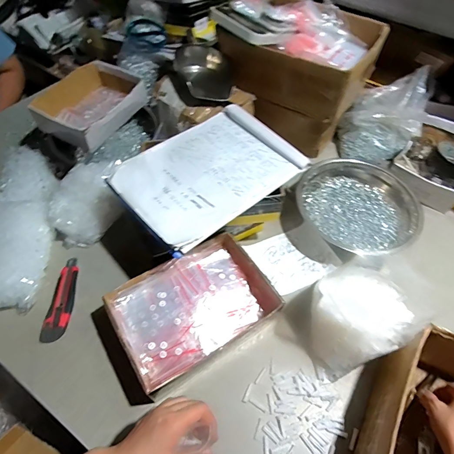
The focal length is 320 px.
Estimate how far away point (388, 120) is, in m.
0.728
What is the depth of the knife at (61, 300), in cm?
58.4
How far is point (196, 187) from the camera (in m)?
0.574
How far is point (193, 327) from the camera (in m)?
0.523
